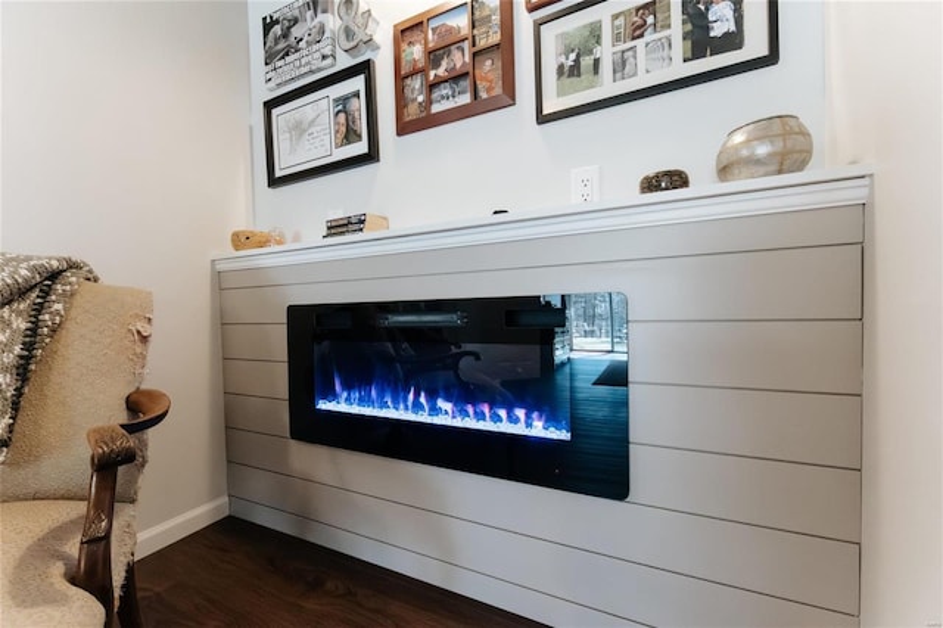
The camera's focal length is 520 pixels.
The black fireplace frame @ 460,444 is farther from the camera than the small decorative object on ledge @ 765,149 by 1 ft.
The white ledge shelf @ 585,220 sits 5 ft from the camera.
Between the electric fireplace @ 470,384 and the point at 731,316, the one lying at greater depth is the electric fireplace @ 470,384.
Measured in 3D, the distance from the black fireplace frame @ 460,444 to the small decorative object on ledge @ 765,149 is 4 ft.
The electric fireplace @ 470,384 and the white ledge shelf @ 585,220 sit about 2 ft from each other.
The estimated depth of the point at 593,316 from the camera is 5 ft.
